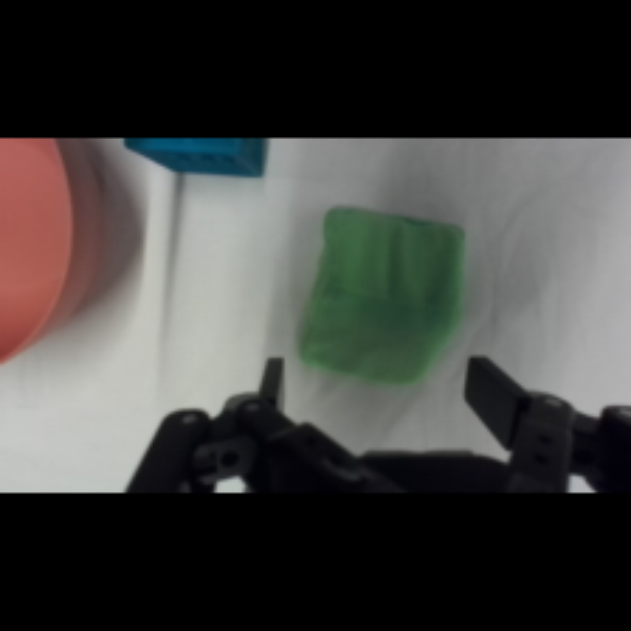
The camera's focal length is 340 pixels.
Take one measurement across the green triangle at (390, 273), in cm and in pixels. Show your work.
Physical span ≈ 9.4 cm
Endpoints: (368, 379), (403, 217)
Span in pixels = sqrt((403 - 368)^2 + (379 - 217)^2) = 166 px
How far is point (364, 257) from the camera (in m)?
0.178
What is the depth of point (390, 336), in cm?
17.5
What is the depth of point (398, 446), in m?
0.233
